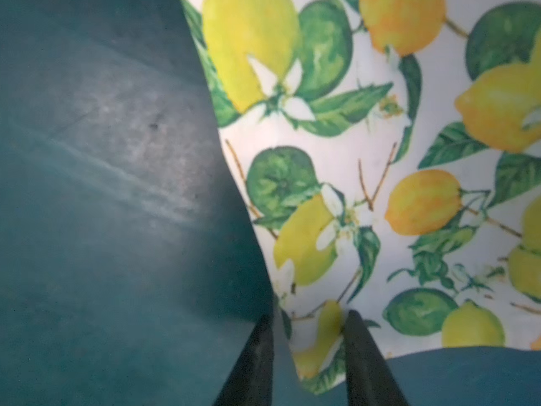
Q1. Determine the left-right offset of the lemon cloth at (456, 91) from the fingertips.
a: left: 3.9 cm b: right: 3.9 cm
A1. b

Q2. Estimate how much forward motion is left before the fingertips draw level with the lemon cloth at (456, 91).
a: 2.0 cm b: 4.4 cm
A2. a

